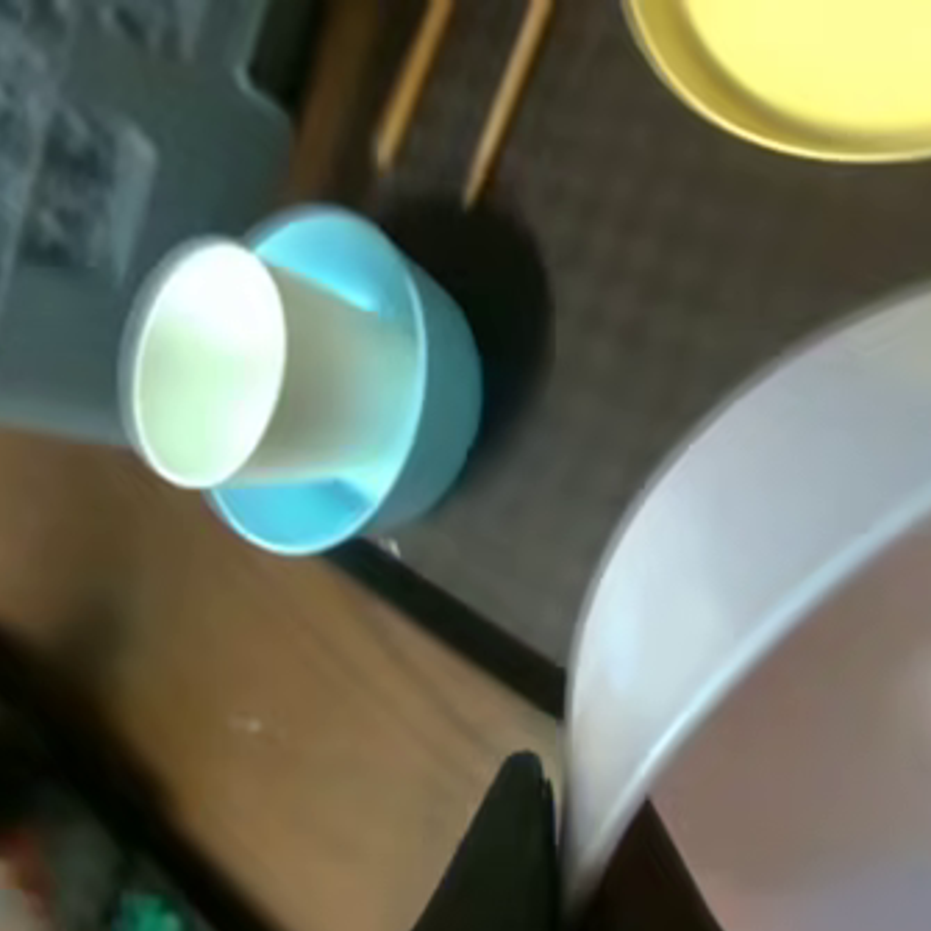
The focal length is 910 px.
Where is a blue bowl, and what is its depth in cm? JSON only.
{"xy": [318, 240], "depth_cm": 31.5}
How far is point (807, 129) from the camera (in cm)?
26.0
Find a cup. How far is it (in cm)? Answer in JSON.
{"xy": [268, 373], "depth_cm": 26.2}
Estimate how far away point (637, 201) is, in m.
0.30
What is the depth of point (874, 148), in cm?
24.4
